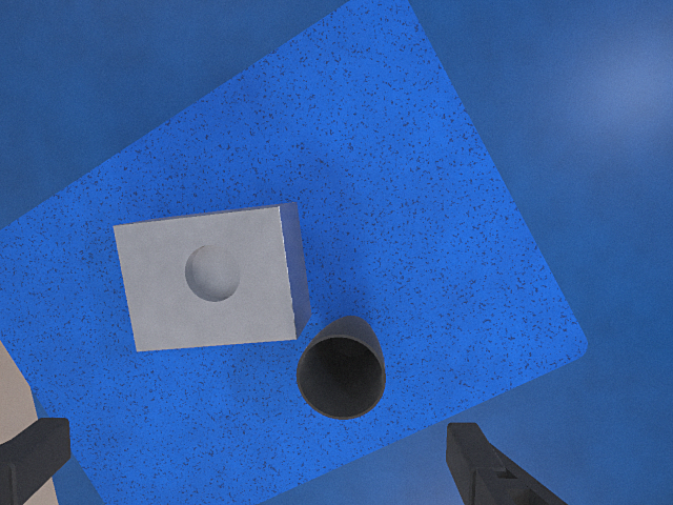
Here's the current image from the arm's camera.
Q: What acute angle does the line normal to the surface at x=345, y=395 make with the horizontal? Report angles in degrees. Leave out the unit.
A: 6
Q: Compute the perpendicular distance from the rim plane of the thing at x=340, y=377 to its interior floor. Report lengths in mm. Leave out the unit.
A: 85
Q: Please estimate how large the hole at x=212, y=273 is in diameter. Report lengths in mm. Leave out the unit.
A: 44
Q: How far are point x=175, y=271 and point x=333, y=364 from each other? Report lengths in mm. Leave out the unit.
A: 151
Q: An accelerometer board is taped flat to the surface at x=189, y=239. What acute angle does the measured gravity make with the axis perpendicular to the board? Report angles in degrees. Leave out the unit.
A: 0
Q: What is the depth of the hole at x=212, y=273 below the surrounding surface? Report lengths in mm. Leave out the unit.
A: 13
